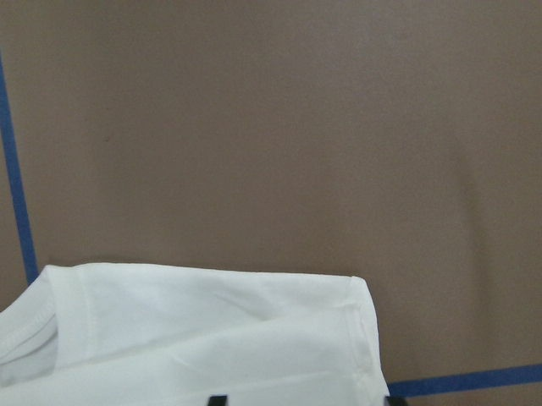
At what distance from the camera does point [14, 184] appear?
27.2 cm

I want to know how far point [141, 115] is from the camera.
25.6 cm

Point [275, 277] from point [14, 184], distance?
19.3 cm

